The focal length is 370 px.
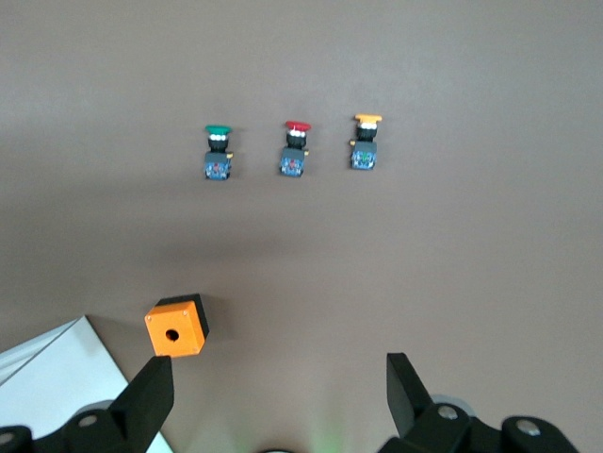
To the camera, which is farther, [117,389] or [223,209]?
[117,389]

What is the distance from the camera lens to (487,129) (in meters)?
0.544

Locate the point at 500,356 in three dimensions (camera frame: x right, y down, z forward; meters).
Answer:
(0.350, 0.228, 0.643)

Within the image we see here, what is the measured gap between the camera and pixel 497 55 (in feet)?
1.696

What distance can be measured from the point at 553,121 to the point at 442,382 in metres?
0.472

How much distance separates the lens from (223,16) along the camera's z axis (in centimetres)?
51.2

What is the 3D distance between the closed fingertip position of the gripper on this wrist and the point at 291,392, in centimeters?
56.3

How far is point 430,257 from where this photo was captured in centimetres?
59.8

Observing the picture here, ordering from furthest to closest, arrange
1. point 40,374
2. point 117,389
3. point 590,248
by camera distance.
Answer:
point 117,389
point 590,248
point 40,374

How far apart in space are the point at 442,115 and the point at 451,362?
0.426 m

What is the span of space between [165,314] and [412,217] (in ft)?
1.368

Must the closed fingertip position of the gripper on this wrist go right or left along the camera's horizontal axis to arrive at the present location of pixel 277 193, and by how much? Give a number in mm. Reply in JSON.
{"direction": "left", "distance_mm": 31}

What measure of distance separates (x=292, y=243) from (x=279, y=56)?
282 mm

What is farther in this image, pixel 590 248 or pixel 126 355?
pixel 126 355

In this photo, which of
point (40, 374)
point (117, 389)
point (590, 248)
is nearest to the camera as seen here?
point (40, 374)

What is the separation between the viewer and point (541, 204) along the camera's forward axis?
57.1cm

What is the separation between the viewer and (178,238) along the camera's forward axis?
23.58 inches

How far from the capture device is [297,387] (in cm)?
66.9

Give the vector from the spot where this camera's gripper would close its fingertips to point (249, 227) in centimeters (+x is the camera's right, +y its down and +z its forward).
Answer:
(-7.7, -6.0, 42.8)

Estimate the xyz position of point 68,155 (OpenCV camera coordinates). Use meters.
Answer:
(-0.370, -0.114, 0.568)

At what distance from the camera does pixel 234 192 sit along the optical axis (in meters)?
0.578

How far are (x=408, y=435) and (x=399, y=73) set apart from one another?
20.64 inches

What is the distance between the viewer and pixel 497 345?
0.638m

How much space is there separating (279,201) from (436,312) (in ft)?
1.079

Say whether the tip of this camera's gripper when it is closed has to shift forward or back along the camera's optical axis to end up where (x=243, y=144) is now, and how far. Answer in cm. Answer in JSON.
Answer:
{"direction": "forward", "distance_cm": 39.4}

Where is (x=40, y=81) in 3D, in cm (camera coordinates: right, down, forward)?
(-39.5, -21.9, 54.0)

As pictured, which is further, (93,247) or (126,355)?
(126,355)
